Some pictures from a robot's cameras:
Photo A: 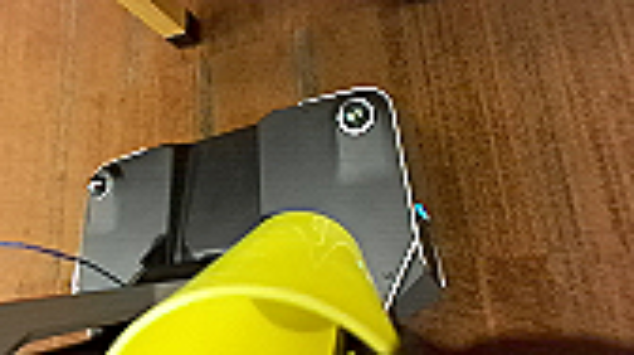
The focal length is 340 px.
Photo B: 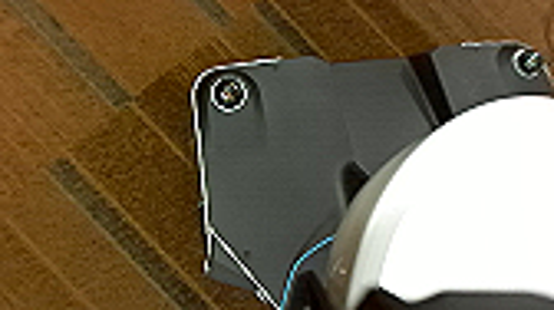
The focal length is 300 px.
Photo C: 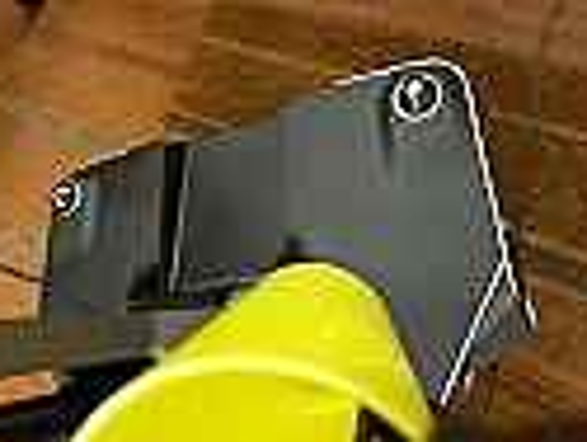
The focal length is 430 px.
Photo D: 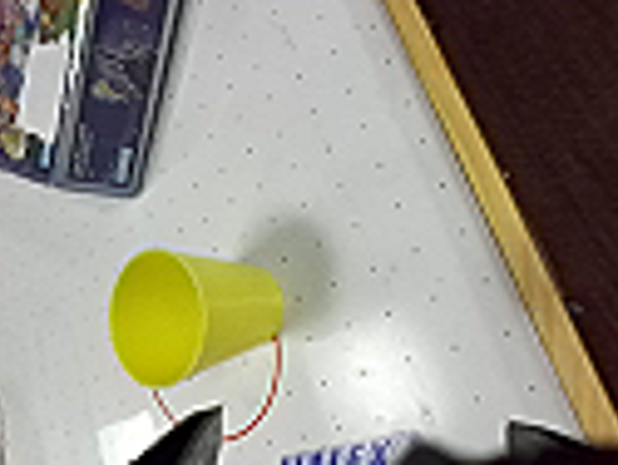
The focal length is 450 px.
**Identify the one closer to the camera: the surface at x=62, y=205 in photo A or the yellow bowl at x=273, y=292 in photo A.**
yellow bowl at x=273, y=292 in photo A

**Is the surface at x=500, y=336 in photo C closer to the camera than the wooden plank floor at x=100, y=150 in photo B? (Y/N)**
Y.

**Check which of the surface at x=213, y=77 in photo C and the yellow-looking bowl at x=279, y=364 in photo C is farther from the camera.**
surface at x=213, y=77 in photo C

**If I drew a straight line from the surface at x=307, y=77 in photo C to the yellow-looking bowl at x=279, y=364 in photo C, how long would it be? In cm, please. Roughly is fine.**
82

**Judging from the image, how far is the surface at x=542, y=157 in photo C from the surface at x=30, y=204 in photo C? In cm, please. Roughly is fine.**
121

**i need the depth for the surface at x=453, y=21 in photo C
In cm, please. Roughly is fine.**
74

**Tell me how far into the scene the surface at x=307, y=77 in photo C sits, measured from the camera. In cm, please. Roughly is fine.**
86

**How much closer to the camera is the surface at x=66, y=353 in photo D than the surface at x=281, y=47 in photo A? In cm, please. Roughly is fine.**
53

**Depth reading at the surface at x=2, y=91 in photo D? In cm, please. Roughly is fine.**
34

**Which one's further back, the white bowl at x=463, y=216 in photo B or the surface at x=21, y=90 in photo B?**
surface at x=21, y=90 in photo B

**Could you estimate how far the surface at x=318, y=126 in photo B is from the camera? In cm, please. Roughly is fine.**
47

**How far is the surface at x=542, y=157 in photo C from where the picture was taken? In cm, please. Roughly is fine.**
65

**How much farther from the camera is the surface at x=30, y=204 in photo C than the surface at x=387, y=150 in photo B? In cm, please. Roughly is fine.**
69

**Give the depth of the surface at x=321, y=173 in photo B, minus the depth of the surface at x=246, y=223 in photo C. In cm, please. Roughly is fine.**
-12

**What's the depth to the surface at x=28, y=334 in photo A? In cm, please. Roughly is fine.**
27

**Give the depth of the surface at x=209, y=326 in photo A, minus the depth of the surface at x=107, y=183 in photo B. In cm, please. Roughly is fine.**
-56

